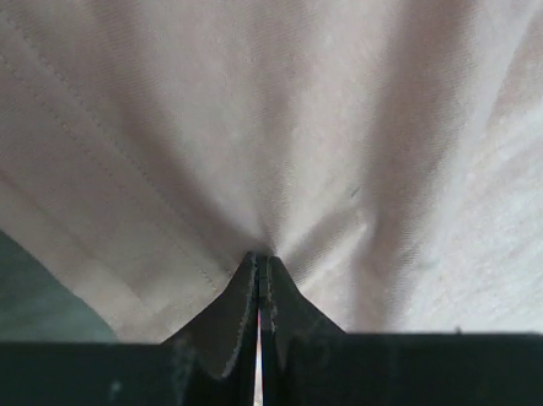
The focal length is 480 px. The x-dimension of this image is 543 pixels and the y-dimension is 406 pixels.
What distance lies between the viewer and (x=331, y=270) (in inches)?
6.02

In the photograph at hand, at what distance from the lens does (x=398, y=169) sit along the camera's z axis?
0.133 meters

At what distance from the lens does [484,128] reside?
132mm

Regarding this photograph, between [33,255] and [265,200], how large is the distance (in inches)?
2.57

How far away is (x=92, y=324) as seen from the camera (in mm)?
153

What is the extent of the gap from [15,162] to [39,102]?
17mm

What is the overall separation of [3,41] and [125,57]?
2.4 cm

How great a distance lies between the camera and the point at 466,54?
0.373ft

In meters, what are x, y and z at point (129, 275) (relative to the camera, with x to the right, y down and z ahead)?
(-0.042, 0.021, 0.143)

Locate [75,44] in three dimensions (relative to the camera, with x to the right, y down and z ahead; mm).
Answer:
(-41, -33, 100)

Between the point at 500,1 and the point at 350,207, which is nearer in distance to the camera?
the point at 500,1

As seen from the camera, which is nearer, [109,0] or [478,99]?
[109,0]

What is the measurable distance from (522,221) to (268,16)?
112 millimetres

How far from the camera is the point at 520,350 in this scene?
34mm

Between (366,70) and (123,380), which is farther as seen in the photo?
(366,70)

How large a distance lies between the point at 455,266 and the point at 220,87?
10.5 cm

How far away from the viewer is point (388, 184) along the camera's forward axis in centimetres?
13.6

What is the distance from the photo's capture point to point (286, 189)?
5.07 inches

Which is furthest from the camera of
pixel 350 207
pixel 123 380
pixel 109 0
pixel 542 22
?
pixel 350 207

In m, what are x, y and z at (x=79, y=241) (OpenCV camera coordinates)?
(-0.052, 0.010, 0.131)

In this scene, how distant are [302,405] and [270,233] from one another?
0.103 metres

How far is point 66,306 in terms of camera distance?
14.6cm

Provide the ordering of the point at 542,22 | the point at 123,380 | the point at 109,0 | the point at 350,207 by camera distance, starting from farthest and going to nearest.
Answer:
the point at 350,207 → the point at 542,22 → the point at 109,0 → the point at 123,380
